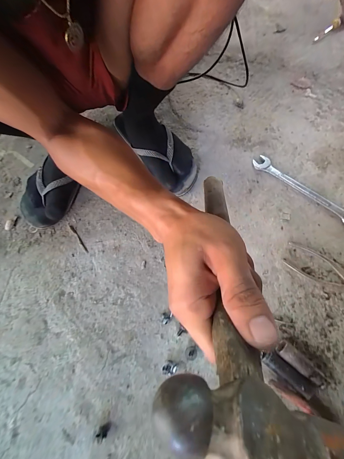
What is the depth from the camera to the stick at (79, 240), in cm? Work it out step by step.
Edges: (69, 224), (88, 253)
Physical span parallel to the image plane ≈ 7.0 cm
Apparent span = √((88 − 69)² + (253 − 224)²) = 35 px
Focal length ≈ 210 px
Distance = focal length × physical span ÷ apparent span = 210 × 7.0 ÷ 35 = 42.0 cm
